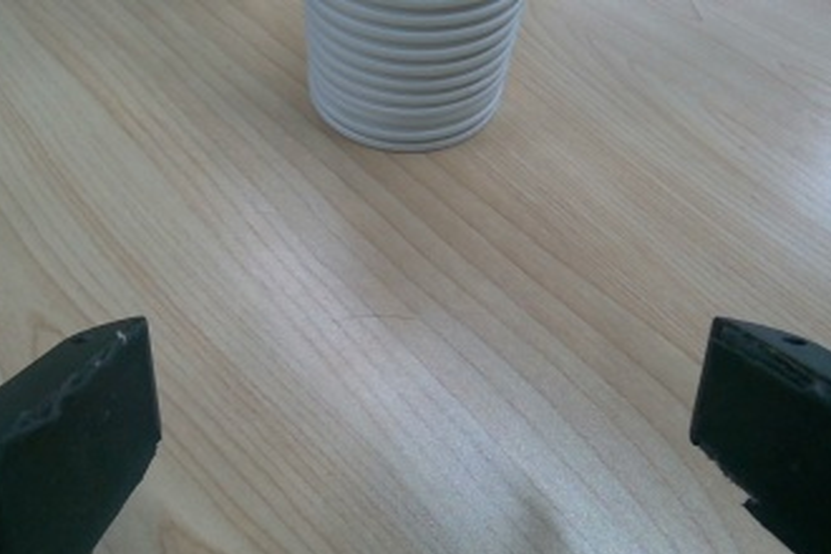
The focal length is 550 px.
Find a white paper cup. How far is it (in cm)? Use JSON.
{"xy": [409, 56], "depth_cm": 16.0}
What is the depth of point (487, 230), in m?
0.176
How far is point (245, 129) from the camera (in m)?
0.198
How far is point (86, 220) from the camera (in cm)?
17.5
